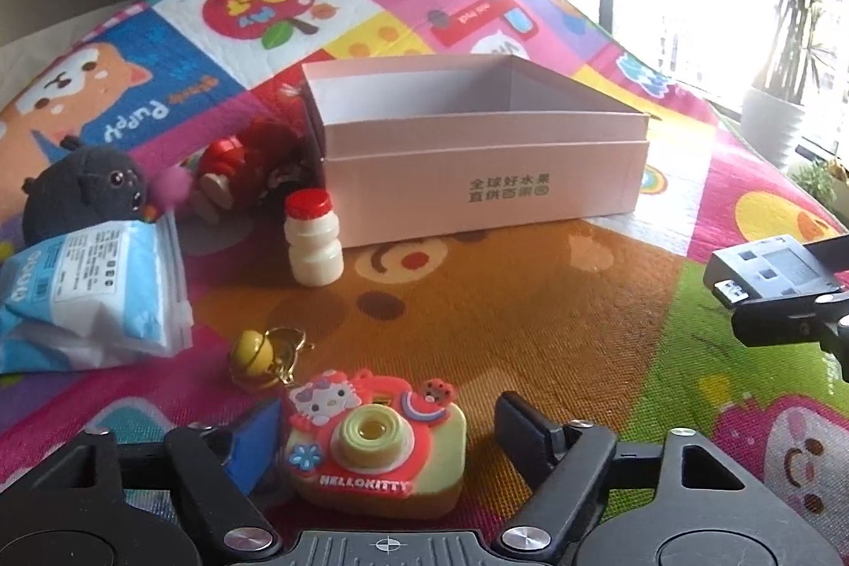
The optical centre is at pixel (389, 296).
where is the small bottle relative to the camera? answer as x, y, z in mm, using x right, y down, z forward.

(-33, -28, 211)

